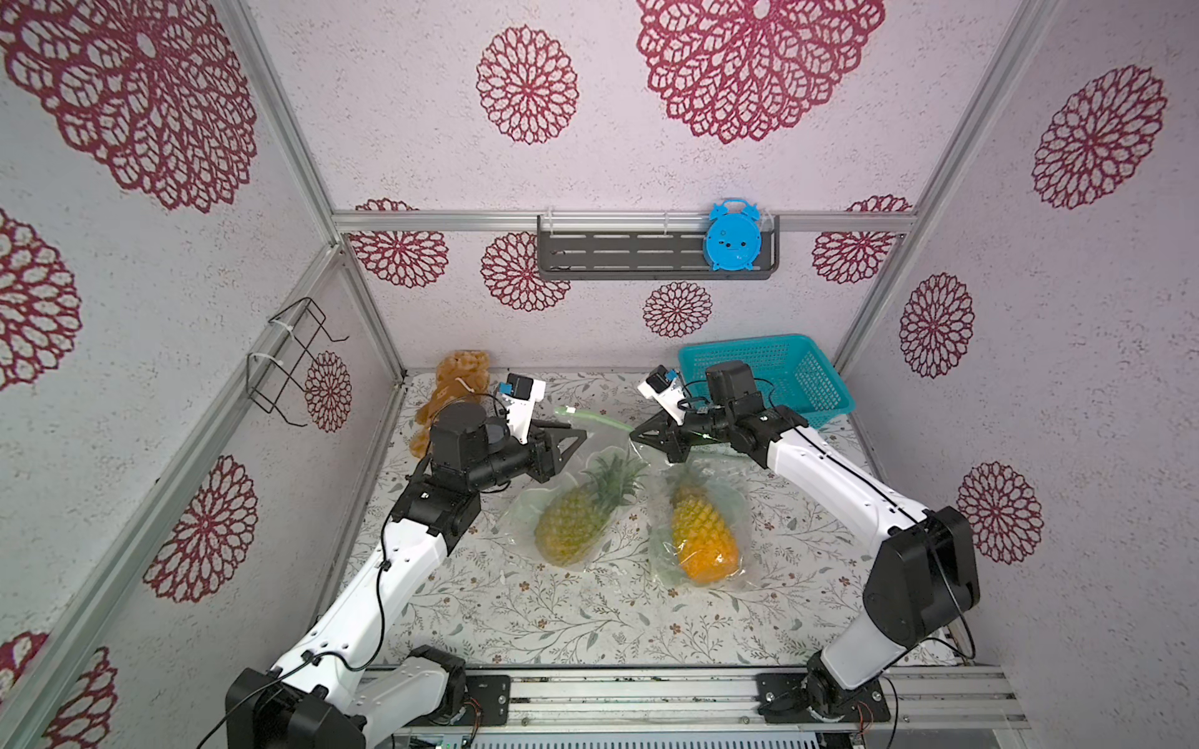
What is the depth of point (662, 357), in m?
1.264
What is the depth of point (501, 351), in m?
1.233
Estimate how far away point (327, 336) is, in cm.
88.6
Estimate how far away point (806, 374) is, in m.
1.177
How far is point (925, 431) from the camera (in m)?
0.966
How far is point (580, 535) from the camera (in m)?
0.822
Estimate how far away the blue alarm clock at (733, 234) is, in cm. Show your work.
Actual span ~ 10.8 cm
Edges: (705, 234), (761, 234)
Apparent span = 761 - 705 = 56 px
Focal length ~ 460 px
Depth = focal length * actual span / apparent span = 460 * 10.8 / 56 = 88.7 cm
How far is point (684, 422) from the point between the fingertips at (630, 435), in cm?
11.0
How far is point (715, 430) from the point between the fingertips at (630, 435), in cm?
15.3
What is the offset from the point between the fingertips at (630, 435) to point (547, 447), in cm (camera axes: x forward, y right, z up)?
-16.0, -12.5, -0.9
